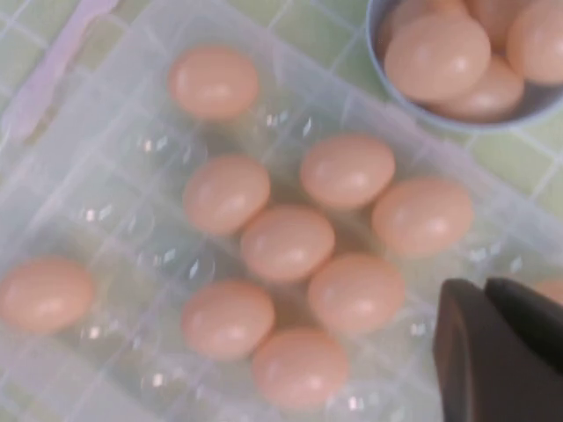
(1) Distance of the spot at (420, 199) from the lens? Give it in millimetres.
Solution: The depth is 283 mm.
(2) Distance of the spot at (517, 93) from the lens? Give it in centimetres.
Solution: It's roughly 27.9 cm from the lens.
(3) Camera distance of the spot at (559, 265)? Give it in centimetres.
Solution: About 30.4 cm.
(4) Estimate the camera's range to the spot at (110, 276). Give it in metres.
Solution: That's 0.335 m.
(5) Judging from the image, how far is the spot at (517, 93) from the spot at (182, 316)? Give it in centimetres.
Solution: That's roughly 21.4 cm.
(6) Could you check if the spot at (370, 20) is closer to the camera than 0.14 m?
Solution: No.
